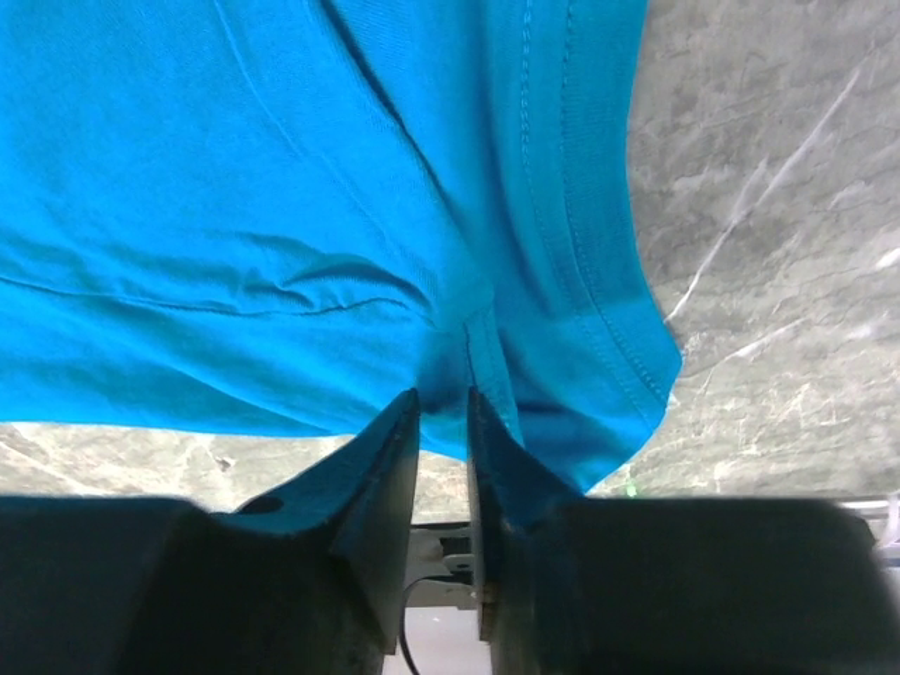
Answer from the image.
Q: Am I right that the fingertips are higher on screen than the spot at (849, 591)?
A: yes
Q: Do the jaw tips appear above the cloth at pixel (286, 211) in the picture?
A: no
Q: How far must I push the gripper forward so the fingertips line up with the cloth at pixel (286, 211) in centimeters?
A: 3.0 centimetres
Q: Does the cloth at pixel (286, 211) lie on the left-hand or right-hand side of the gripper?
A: left
